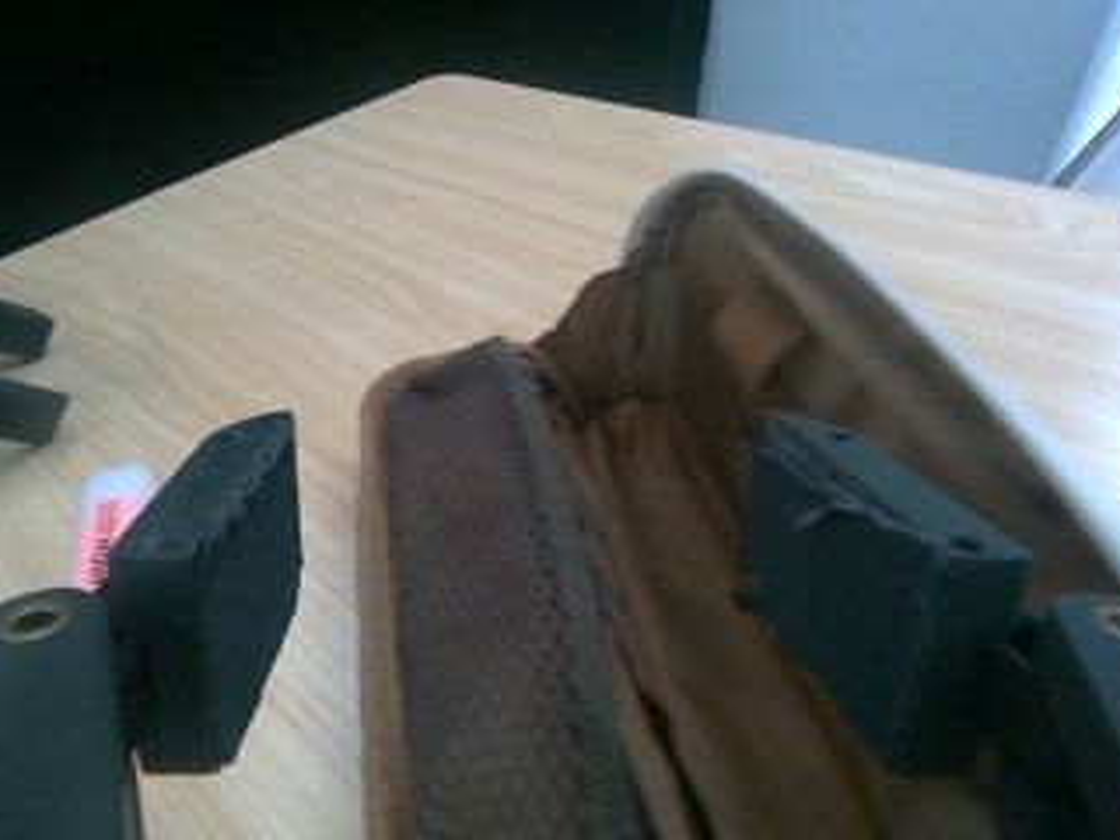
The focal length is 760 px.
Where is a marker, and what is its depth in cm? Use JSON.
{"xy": [120, 488], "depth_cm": 27.3}
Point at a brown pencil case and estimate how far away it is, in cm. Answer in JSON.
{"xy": [589, 708], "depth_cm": 13.9}
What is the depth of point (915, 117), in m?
1.556
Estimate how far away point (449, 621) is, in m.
0.173
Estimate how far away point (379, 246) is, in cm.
42.3
